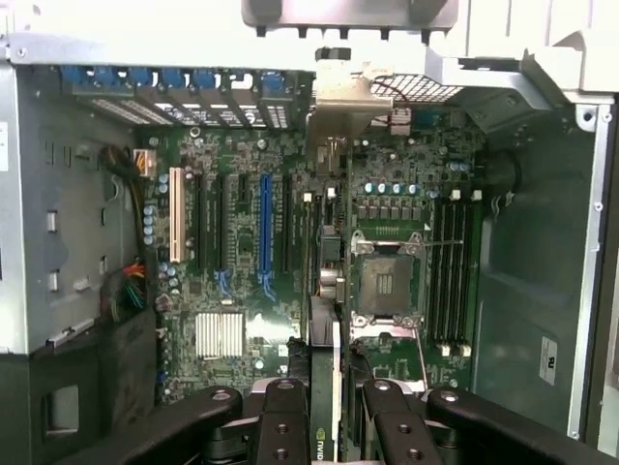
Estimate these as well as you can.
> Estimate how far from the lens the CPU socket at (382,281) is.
About 36.6 centimetres.
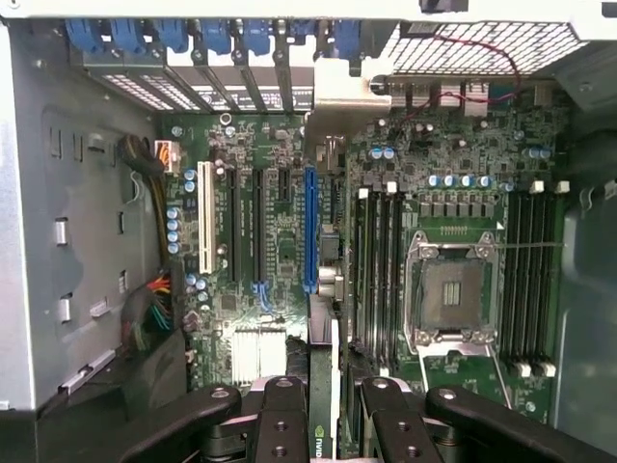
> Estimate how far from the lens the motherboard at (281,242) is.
About 30.4 centimetres.
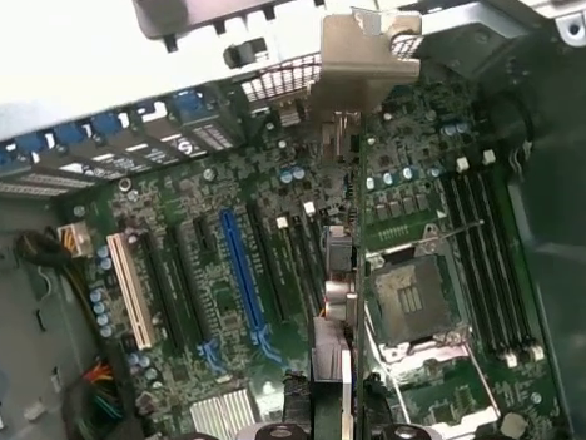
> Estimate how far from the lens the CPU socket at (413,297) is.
About 36.3 centimetres.
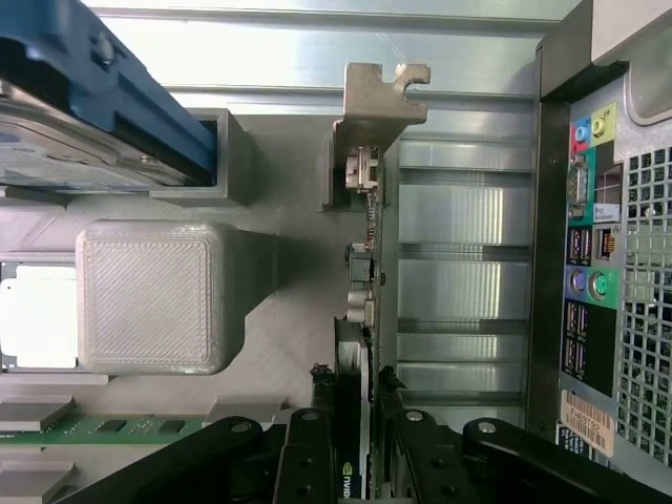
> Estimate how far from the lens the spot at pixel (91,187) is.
About 18.2 centimetres.
